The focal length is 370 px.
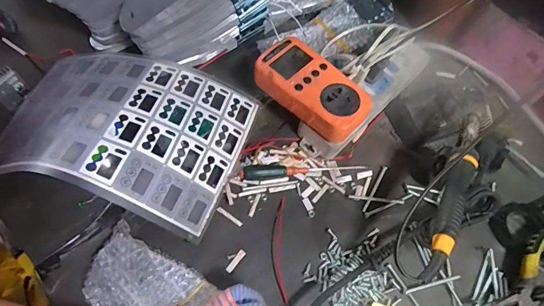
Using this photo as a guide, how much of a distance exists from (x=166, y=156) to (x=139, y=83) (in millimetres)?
95

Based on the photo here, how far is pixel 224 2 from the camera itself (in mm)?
398

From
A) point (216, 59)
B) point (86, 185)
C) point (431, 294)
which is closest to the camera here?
point (86, 185)

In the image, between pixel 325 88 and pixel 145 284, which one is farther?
pixel 325 88

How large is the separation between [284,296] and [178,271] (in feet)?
0.347

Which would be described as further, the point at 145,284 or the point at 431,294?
the point at 431,294

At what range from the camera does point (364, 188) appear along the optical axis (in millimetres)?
416

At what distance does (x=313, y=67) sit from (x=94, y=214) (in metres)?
0.281

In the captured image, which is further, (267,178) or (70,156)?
(267,178)

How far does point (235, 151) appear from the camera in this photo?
414 millimetres

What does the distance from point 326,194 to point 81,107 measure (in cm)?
27.3

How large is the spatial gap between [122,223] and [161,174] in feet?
0.217

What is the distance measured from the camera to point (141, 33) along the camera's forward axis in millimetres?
401

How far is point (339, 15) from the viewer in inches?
19.58

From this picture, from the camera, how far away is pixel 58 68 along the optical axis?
17.56 inches

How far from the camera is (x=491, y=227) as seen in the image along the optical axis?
1.352 ft

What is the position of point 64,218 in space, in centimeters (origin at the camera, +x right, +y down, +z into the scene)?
(-22.0, 7.0, 39.0)

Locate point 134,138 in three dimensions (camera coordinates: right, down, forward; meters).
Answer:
(-0.134, -0.014, 0.359)

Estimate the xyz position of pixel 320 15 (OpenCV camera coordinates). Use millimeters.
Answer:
(67, -191, 510)

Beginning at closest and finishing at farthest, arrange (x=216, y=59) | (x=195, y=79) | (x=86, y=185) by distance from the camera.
1. (x=86, y=185)
2. (x=195, y=79)
3. (x=216, y=59)

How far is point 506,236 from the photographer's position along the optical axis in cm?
40.2

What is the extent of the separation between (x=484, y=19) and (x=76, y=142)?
49.1cm

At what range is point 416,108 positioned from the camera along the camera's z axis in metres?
0.453
